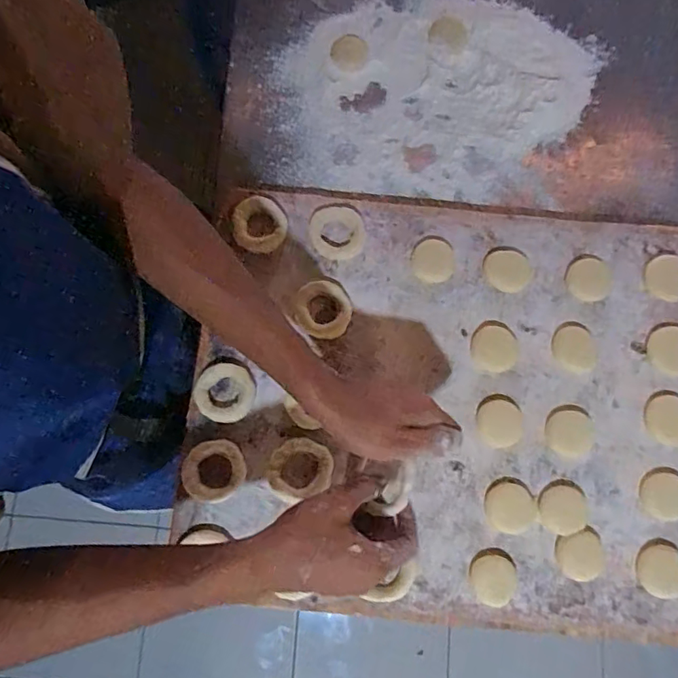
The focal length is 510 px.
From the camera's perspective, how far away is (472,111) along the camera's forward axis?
602 mm

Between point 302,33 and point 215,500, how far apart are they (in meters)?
0.56

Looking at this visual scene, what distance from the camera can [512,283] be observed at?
0.54 metres

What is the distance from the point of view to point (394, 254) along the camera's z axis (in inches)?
21.46

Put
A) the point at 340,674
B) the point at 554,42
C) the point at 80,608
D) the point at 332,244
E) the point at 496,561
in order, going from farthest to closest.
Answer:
the point at 340,674, the point at 554,42, the point at 332,244, the point at 496,561, the point at 80,608

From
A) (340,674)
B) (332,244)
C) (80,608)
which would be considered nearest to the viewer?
(80,608)

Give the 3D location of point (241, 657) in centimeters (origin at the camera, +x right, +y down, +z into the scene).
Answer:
(-25.3, 82.3, 132.0)

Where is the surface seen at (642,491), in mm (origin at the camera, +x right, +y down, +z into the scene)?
(298, 149, 501)

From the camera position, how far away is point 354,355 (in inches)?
20.85

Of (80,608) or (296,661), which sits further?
(296,661)

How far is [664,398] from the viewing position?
51.9 centimetres

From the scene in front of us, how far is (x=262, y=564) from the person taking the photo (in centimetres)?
35.9

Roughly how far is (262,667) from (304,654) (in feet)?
0.37

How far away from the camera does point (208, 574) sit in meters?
0.35

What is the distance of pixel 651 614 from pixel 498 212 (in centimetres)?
42.6

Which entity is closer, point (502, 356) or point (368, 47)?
point (502, 356)

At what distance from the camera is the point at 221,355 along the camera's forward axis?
1.725ft

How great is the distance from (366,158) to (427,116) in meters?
0.09

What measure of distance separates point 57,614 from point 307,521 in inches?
7.10

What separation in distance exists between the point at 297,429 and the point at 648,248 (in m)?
0.42

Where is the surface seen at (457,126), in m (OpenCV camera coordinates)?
(0.139, -0.249, 0.599)

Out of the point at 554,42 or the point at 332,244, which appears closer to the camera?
the point at 332,244

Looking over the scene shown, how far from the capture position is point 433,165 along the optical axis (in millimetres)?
594
